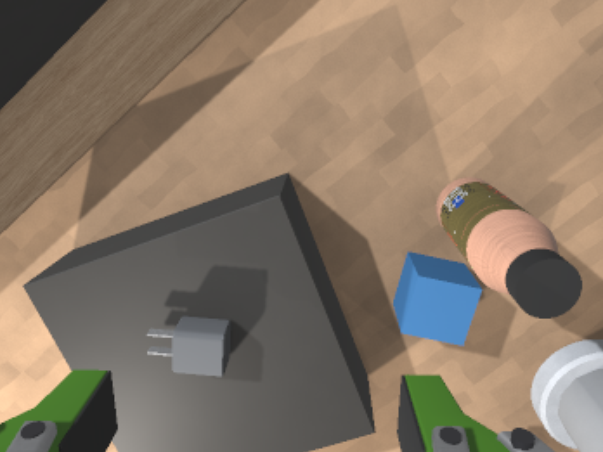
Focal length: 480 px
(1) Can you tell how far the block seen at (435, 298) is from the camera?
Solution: About 32.2 cm
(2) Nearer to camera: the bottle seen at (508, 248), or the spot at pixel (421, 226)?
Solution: The bottle seen at (508, 248)
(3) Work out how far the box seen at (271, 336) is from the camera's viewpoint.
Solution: About 31.4 cm
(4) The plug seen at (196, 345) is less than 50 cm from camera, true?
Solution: Yes
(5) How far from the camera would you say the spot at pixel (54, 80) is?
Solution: About 97.8 cm
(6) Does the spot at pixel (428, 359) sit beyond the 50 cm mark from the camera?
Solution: No
